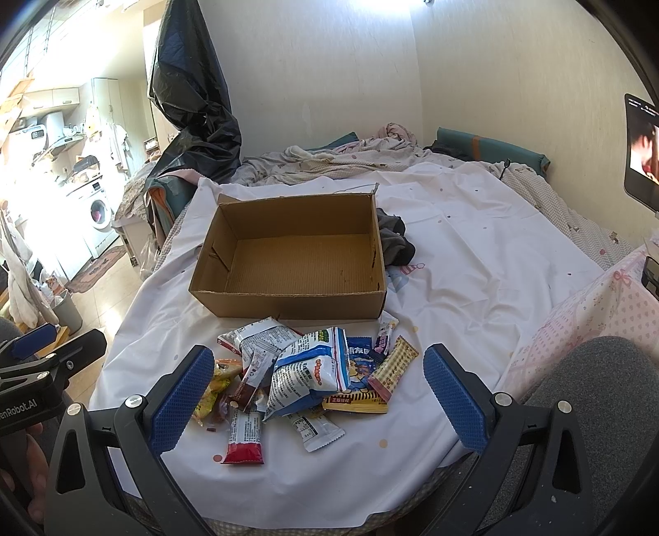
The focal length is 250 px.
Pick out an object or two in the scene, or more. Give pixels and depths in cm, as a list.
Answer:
- open cardboard box (292,264): 46.4 cm

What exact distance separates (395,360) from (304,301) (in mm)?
139

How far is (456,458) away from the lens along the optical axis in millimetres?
178

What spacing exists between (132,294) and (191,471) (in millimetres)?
1635

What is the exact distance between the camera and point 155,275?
493 millimetres

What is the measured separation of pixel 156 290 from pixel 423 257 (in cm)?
57.8

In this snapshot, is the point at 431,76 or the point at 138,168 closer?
the point at 431,76

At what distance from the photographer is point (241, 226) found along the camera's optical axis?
1.570ft

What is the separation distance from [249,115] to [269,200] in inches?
61.93

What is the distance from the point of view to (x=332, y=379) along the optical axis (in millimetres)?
212

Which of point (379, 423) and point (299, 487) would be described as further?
point (379, 423)

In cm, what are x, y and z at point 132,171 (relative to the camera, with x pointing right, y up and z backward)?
(-253.2, 138.9, -254.7)

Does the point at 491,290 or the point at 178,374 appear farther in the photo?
the point at 491,290

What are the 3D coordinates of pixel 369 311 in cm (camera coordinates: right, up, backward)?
(7.2, -5.4, -36.0)

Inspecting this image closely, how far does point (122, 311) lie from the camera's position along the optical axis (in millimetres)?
1241

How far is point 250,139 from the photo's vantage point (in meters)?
1.640

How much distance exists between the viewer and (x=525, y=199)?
1.832 feet

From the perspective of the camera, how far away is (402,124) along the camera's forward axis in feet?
5.393
